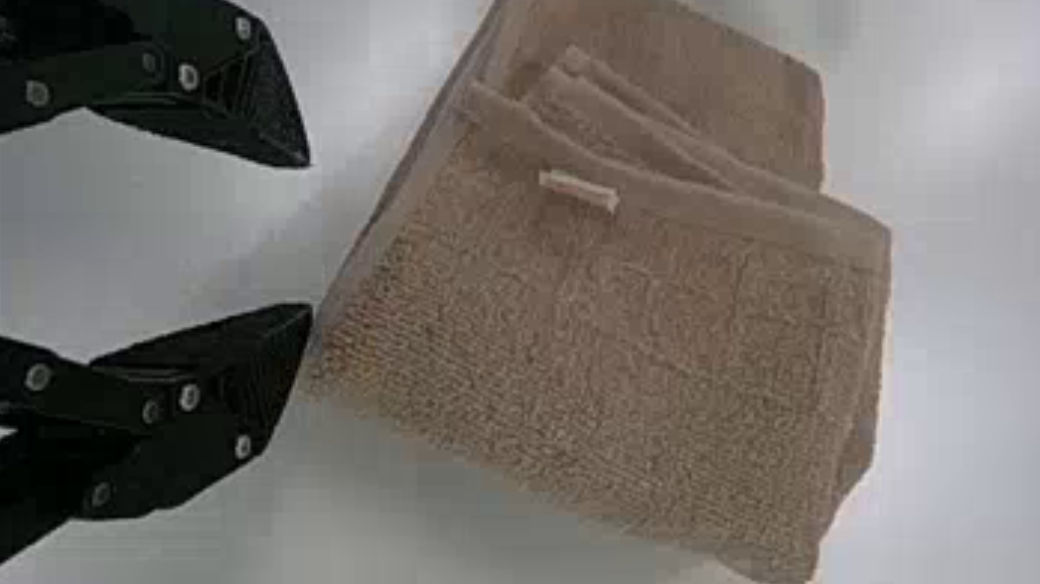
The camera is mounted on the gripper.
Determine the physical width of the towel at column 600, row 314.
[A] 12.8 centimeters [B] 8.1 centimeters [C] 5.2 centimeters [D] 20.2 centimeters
D
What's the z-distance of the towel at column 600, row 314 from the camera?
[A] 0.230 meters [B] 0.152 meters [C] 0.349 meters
A
